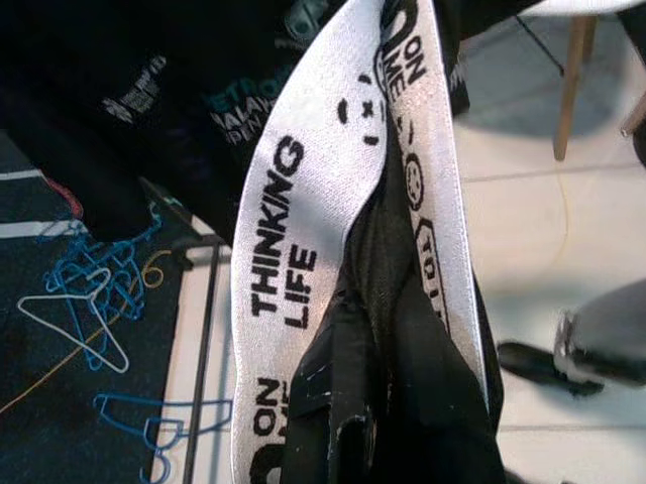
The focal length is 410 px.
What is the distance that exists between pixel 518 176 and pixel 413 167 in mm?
936

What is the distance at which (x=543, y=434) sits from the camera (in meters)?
0.708

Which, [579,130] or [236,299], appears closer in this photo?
[236,299]

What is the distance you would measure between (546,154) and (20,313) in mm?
1311

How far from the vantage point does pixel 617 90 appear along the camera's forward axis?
39.07 inches

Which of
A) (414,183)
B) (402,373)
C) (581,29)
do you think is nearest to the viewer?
(402,373)

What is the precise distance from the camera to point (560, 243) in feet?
2.798

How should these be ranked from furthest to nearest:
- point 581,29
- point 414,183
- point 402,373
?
1. point 581,29
2. point 414,183
3. point 402,373

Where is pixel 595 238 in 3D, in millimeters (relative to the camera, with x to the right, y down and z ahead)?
(556, -7, 844)

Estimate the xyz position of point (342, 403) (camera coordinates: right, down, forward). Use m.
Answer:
(0.002, 0.025, 0.063)

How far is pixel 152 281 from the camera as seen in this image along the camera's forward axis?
0.973 metres

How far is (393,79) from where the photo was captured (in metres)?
0.103

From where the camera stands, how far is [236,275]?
0.104 m

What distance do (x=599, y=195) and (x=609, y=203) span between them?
0.026 meters

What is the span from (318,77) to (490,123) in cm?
103.0

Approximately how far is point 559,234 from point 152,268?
3.036 ft

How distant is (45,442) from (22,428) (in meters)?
0.069

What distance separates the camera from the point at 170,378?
86.5cm

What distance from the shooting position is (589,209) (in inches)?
34.28

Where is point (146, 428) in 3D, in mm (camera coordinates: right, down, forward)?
(-363, 377, 824)

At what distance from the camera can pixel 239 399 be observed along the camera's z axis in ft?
0.321

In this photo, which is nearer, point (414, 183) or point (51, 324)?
point (414, 183)

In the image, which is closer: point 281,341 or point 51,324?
point 281,341
